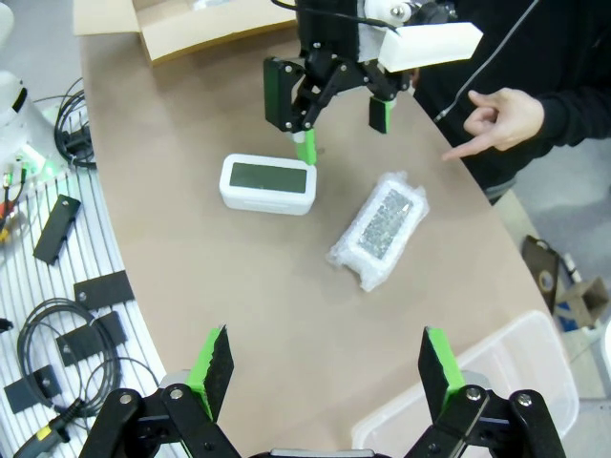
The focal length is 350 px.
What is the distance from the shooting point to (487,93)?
55.3 cm

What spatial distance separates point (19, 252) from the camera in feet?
1.897

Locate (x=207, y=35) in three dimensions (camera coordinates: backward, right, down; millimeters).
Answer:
(-487, -161, -330)

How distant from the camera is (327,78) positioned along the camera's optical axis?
258mm

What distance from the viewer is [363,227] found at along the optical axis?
0.470 metres

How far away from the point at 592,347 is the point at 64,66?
3.586 m

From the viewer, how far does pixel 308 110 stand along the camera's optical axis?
27.1 cm

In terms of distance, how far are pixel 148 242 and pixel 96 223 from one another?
254 millimetres

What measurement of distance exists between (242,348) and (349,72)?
1.185 feet

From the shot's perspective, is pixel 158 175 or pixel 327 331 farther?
pixel 158 175

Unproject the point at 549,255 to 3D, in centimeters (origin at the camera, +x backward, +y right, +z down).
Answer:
(-151.6, 129.2, 9.8)

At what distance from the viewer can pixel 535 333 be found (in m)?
0.421

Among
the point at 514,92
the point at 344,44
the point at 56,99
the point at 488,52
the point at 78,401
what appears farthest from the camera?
the point at 56,99

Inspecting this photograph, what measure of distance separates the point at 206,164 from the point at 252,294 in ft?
0.729

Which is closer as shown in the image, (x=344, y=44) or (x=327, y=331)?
(x=344, y=44)

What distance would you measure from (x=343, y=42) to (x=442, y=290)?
40.4 centimetres

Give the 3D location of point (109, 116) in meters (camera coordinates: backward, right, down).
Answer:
(-0.547, -0.365, -0.223)

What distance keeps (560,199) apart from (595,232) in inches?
14.93

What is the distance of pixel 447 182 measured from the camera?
0.574 meters

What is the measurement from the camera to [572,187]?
1815 millimetres

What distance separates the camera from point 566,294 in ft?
4.905

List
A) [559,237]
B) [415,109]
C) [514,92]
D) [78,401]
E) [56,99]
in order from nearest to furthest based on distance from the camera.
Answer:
1. [514,92]
2. [78,401]
3. [415,109]
4. [56,99]
5. [559,237]

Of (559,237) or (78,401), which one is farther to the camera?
(559,237)
